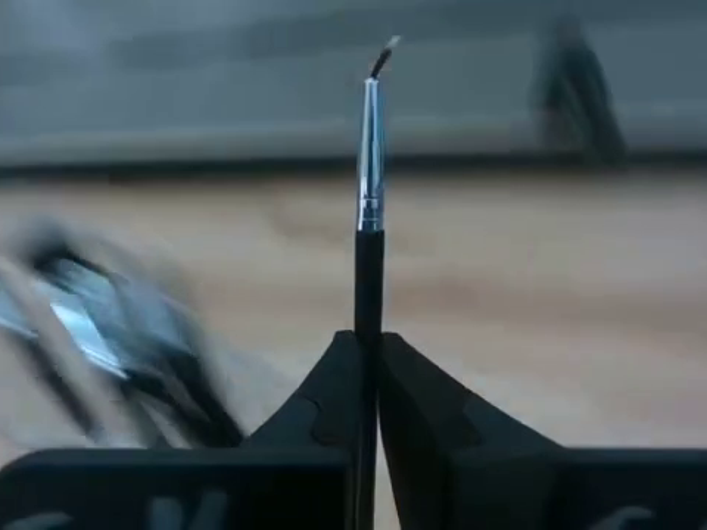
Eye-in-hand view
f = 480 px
(1) What's the z-distance of the point at (435, 293) from the camera, in mm?
Solution: Depth: 263 mm.
(2) Verify: the point at (61, 286) has smaller depth from the camera than the point at (327, 196).
Solution: Yes.
(3) I need to know which of the point at (11, 209) and the point at (645, 130) is farther from the camera.
Solution: I think the point at (11, 209).
(4) What's the camera's distance to the point at (436, 215), in mm?
Solution: It's roughly 287 mm from the lens.
(5) Find the distance between the point at (477, 209) and the camera. Measure in mm.
Solution: 284 mm from the camera.
(6) How much is the distance from the point at (477, 209) to the point at (11, 209), in mm?
Solution: Roughly 350 mm in a straight line.
